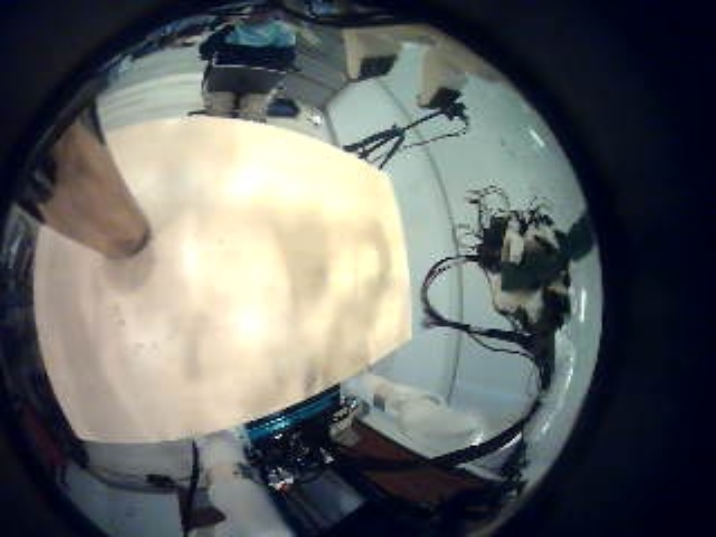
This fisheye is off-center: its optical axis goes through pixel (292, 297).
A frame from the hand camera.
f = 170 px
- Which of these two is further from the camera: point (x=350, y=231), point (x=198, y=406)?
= point (x=350, y=231)
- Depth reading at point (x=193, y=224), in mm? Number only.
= 271
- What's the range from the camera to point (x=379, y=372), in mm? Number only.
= 1353
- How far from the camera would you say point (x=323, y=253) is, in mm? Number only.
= 417
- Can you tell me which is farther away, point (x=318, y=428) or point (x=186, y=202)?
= point (x=318, y=428)
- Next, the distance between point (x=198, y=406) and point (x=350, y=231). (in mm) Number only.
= 586
